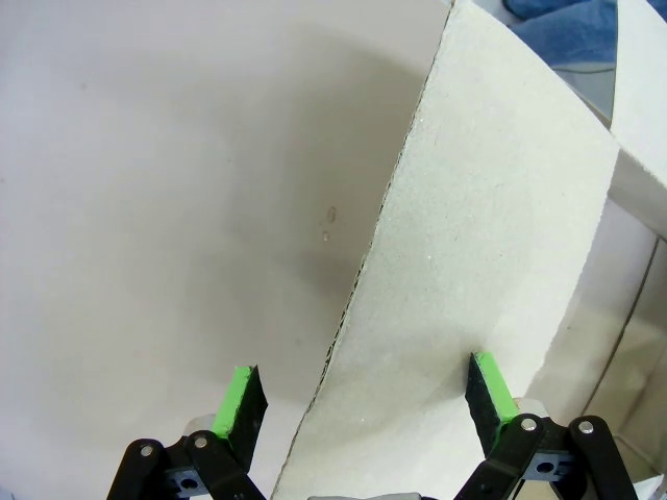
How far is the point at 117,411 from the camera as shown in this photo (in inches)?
9.89

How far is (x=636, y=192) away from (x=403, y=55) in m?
0.202

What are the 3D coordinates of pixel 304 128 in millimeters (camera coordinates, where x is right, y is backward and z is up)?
(-18, -225, 79)

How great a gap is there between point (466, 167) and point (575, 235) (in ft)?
0.228

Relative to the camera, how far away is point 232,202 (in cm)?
22.9

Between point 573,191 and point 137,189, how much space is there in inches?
9.44

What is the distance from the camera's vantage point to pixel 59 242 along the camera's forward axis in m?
0.216

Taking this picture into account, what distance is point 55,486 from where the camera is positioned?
261 mm

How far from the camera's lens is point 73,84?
7.59 inches

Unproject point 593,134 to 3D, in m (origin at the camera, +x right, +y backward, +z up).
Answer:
(0.111, -0.129, 0.052)

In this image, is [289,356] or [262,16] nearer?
[262,16]

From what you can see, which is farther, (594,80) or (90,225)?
(90,225)

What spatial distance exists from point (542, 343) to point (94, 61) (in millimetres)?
305

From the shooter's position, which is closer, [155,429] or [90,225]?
[90,225]

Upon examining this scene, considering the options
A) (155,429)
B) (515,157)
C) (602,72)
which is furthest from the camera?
(155,429)

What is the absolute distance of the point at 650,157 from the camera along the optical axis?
0.532 feet

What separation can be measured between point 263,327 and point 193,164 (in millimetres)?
117

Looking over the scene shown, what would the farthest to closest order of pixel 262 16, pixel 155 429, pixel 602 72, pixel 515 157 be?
pixel 155 429
pixel 262 16
pixel 602 72
pixel 515 157

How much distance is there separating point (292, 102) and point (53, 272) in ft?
0.673

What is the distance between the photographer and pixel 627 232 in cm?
28.2

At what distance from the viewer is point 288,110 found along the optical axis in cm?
22.1

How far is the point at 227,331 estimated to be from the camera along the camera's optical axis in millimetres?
249

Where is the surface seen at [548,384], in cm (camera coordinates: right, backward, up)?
(20.5, -30.5, -12.3)
